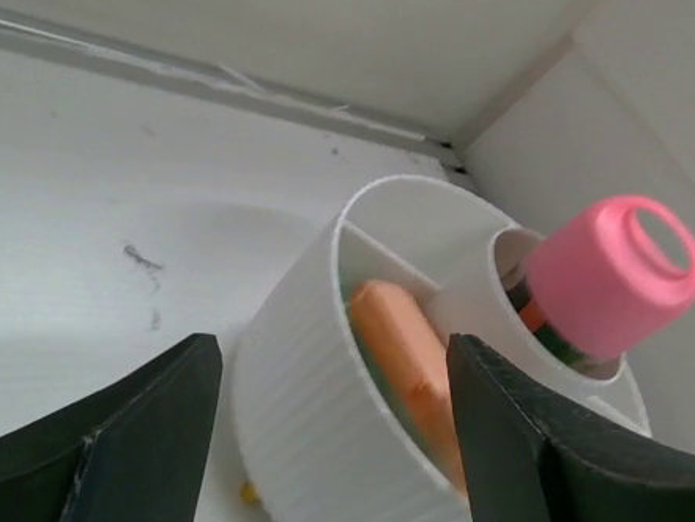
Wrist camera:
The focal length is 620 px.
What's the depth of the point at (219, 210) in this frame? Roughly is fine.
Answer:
The depth is 31cm.
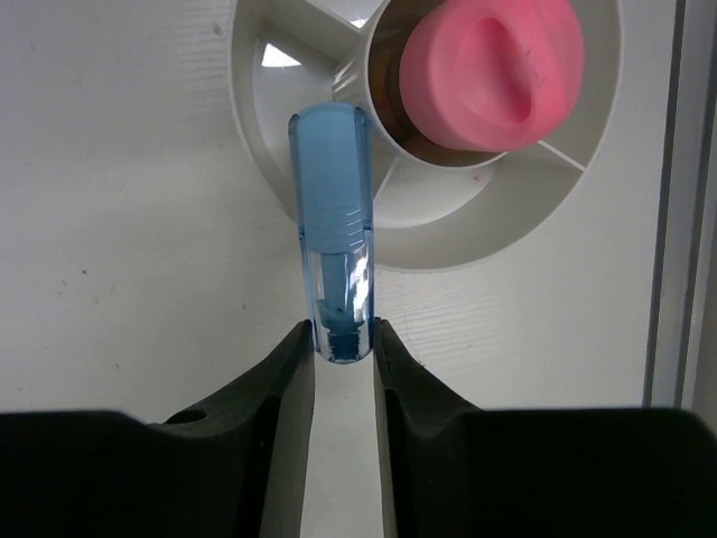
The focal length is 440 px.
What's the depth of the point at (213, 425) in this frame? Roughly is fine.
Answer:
The depth is 7cm.
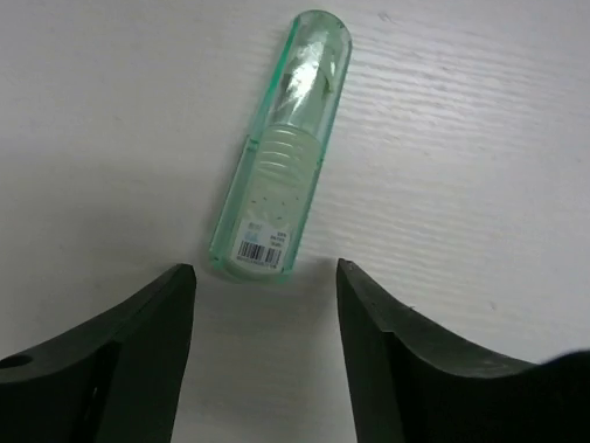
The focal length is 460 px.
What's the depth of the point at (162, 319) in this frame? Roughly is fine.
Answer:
The depth is 11cm.
